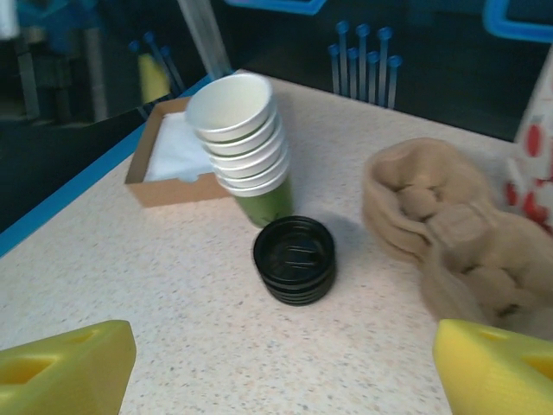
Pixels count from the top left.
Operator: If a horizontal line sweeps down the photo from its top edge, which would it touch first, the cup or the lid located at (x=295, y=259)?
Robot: The cup
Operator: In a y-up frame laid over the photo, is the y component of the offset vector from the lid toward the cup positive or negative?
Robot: Positive
